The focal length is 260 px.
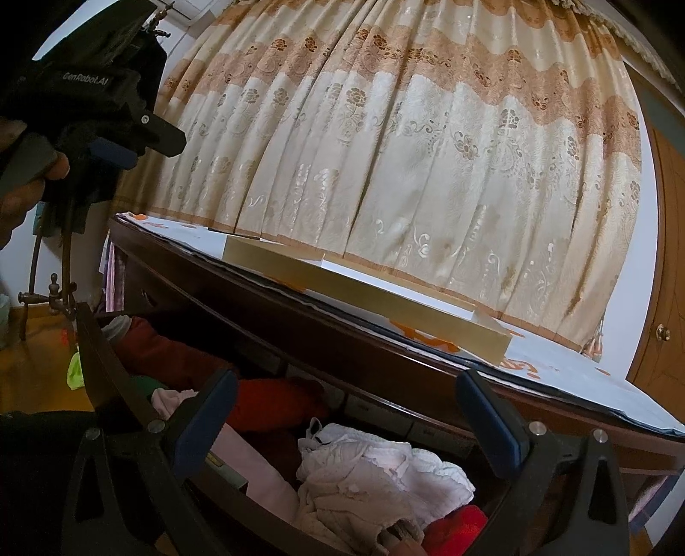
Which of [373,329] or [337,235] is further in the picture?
[337,235]

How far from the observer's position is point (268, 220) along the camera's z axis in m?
0.913

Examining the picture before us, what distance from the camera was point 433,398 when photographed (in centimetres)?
18.6

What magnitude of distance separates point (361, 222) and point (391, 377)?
65.7 cm

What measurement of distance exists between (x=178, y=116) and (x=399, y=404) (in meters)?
1.752

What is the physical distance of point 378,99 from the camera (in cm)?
69.9

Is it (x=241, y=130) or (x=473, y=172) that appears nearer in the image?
(x=473, y=172)

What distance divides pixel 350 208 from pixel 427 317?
2.160ft

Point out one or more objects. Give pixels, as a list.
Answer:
- white underwear (377,475)

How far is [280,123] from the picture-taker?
831mm

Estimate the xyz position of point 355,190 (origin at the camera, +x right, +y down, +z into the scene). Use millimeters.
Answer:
(33, -323, 778)

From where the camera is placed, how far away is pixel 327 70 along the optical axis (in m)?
0.730

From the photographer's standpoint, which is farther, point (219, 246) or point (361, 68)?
point (361, 68)

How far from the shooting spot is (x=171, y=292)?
0.333 m

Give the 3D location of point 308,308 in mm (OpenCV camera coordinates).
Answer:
(-31, 11, 224)

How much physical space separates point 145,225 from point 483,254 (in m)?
0.813

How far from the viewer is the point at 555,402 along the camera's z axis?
0.485 ft

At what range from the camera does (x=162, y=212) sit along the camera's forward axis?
1084 mm
